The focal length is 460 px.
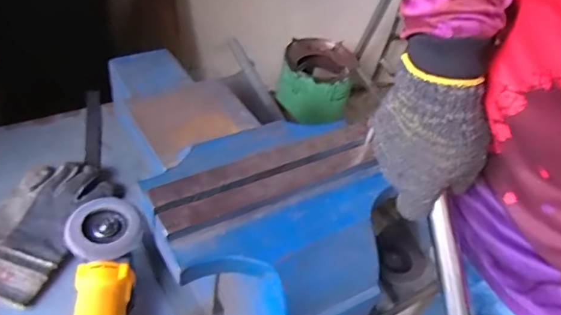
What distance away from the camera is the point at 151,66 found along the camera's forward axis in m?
0.705

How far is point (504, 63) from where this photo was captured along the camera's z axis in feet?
1.102

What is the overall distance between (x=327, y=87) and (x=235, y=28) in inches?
18.28

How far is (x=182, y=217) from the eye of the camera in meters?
0.385

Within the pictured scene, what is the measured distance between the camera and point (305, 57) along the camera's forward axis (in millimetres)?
1579

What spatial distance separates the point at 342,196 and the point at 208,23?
1342 millimetres

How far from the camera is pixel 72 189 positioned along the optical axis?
668 millimetres

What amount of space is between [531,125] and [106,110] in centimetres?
73.9

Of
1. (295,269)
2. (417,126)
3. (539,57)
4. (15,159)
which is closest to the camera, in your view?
(539,57)

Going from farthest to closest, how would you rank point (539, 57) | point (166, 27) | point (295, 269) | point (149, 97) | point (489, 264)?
1. point (166, 27)
2. point (149, 97)
3. point (489, 264)
4. point (295, 269)
5. point (539, 57)

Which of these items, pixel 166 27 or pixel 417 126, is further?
pixel 166 27

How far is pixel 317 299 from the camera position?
1.396 feet

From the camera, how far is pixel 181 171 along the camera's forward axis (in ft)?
1.447

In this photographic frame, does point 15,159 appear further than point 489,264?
Yes

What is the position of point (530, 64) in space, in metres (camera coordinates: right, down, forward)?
(0.158, -0.059, 0.305)

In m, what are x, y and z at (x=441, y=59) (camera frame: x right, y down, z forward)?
(0.115, -0.070, 0.338)

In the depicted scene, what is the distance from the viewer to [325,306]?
1.419 feet

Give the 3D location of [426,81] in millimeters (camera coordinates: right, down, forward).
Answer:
(106, -55, 345)

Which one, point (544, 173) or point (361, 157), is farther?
point (361, 157)

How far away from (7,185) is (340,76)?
40.37 inches

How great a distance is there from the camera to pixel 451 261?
43.9cm

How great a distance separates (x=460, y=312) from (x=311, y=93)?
3.598 ft

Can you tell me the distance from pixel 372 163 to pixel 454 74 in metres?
0.166
